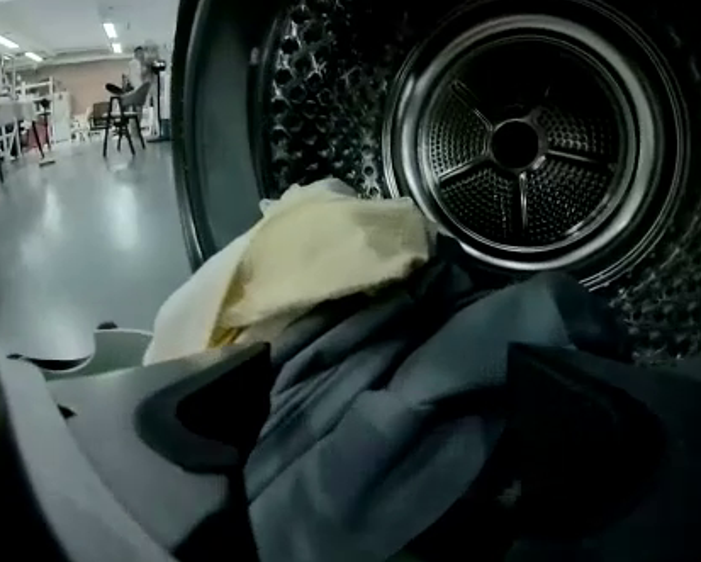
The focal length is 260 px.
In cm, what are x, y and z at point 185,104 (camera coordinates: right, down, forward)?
(-16.8, -16.1, 19.2)

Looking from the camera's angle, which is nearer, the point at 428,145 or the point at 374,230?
the point at 374,230

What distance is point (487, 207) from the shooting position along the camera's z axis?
0.46 metres

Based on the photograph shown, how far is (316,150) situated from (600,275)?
553 millimetres

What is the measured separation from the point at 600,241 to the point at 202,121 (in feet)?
1.94

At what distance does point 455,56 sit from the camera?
0.35 meters

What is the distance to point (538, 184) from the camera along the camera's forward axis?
368mm

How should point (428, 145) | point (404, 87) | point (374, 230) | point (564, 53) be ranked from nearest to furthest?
point (374, 230), point (564, 53), point (404, 87), point (428, 145)

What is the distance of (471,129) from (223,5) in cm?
46.6

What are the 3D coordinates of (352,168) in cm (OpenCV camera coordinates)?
(0.0, -23.1, 49.6)

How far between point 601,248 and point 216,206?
0.57 meters

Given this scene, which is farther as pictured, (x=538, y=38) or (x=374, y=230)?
(x=538, y=38)

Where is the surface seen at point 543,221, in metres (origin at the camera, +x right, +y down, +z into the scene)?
(0.361, -0.096, 0.389)

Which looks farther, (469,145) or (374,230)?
(469,145)

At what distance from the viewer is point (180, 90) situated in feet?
0.64

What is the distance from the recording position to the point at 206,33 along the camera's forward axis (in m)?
0.14

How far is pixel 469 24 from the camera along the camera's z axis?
11.35 inches

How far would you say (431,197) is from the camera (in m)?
0.54

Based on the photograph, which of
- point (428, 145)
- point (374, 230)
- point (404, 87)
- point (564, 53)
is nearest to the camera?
point (374, 230)

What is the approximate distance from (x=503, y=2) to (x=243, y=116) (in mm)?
479

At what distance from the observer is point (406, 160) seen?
518mm

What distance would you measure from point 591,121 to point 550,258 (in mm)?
260

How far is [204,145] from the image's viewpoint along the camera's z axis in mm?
224
